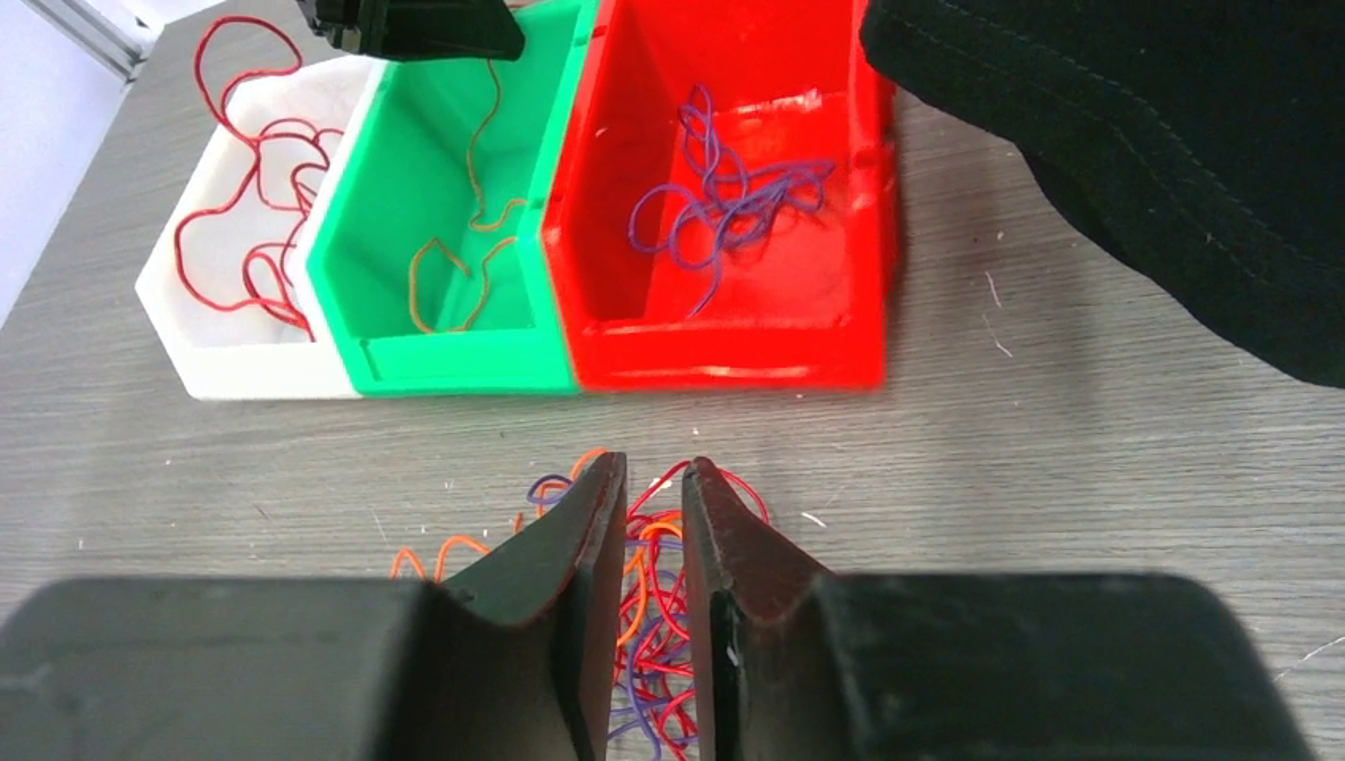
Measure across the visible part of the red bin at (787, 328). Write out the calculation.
True size ≈ 12.4 cm
Edge pixels: (552, 195), (895, 195)
Size in the image = 895 - 552 = 343 px
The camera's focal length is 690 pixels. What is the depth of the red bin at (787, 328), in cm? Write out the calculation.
Distance from the camera = focal length * true size / size in the image = 690 * 12.4 / 343 = 24.9 cm
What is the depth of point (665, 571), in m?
0.264
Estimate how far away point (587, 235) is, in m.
0.273
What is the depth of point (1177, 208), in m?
0.114
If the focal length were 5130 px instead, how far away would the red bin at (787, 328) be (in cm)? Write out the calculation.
Distance from the camera = focal length * true size / size in the image = 5130 * 12.4 / 343 = 185.5 cm
